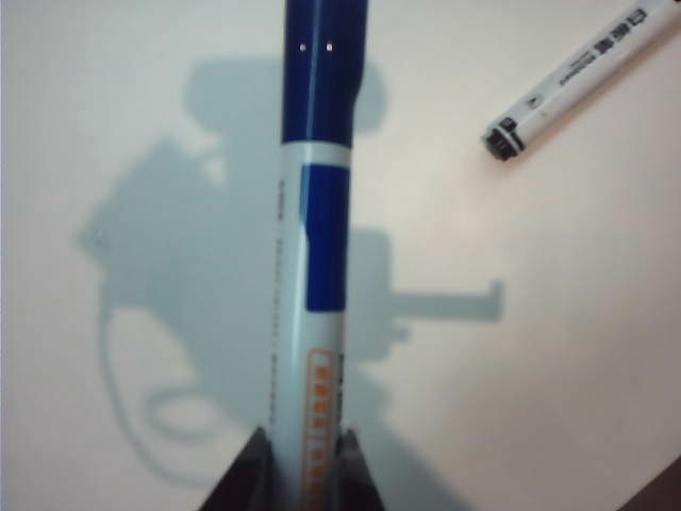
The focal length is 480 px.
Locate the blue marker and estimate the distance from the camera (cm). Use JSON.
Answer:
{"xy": [315, 256], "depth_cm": 8.2}

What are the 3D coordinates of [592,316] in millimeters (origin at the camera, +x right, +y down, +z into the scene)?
(111, 27, 223)

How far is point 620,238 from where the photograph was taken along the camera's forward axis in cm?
21.4

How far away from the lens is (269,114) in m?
0.218

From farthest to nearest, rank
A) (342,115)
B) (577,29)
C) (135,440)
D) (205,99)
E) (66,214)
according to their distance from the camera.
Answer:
(135,440), (66,214), (205,99), (577,29), (342,115)

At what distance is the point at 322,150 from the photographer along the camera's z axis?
8.1 centimetres

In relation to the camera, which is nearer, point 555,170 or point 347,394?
point 555,170

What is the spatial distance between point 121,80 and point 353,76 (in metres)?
0.182

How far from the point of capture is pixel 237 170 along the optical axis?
0.739ft

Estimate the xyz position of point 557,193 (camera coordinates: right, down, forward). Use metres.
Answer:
(0.091, -0.028, 0.212)

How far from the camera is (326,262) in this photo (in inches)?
3.26

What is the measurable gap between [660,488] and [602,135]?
0.574 ft

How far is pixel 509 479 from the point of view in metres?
0.246

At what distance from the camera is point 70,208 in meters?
0.239

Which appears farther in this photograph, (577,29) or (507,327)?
(507,327)

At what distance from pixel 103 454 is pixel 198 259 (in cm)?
12.9

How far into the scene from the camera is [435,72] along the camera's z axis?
0.207 metres

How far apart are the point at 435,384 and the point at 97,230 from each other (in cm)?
18.3
